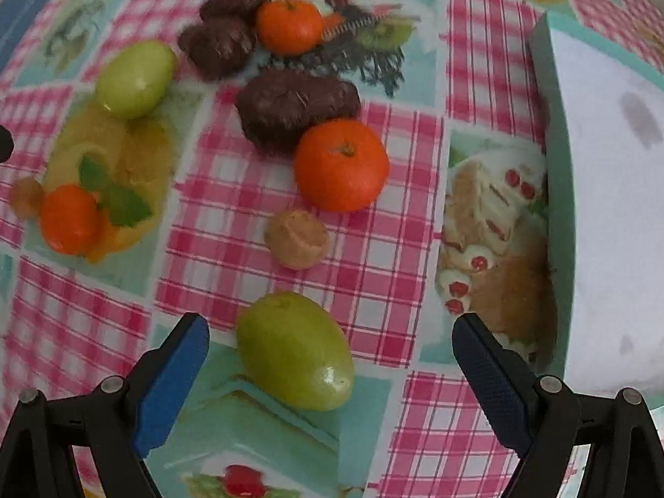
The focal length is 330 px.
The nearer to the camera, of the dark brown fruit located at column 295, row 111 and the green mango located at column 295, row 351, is the green mango.
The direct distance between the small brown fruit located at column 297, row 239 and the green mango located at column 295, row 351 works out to 41 mm.
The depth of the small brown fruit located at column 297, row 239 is 123 mm.
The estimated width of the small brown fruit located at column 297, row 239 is 24 mm.
